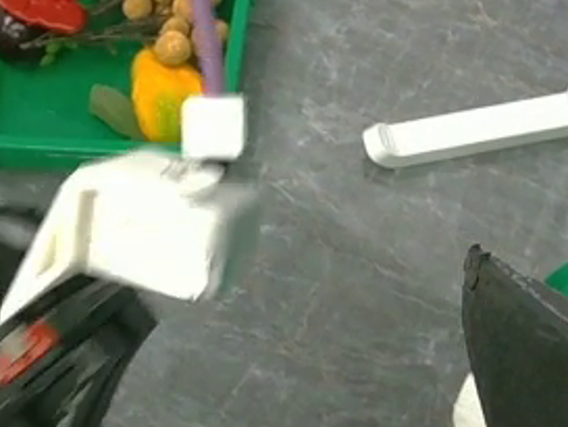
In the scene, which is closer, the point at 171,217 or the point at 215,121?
the point at 171,217

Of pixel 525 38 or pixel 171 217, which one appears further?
pixel 525 38

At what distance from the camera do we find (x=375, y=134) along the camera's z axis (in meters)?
0.627

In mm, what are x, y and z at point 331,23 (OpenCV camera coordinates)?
(42, -167, 712)

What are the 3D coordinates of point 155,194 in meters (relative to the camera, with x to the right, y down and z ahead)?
(-0.035, -0.005, 0.218)

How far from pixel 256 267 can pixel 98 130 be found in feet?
0.606

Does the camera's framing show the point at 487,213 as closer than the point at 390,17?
Yes

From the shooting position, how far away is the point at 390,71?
68.4 cm

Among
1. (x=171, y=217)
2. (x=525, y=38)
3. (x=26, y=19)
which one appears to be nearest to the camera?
(x=171, y=217)

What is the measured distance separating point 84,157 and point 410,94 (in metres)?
0.269

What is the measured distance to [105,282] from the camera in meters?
0.240

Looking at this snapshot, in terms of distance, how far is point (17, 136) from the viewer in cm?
61.0

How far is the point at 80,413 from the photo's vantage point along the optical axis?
0.804ft

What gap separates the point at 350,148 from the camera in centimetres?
65.2

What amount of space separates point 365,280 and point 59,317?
1.288 feet

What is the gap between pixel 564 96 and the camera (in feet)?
2.088

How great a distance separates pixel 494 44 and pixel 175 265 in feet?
1.761

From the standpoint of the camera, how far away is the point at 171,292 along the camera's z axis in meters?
0.221

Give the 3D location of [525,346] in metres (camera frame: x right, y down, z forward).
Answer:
(0.035, 0.019, 0.121)

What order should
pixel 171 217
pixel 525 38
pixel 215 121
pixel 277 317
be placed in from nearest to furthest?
pixel 171 217 < pixel 215 121 < pixel 277 317 < pixel 525 38

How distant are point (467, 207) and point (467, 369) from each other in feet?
0.407

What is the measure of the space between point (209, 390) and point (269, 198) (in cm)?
15.5

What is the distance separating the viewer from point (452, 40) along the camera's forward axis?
0.694 meters
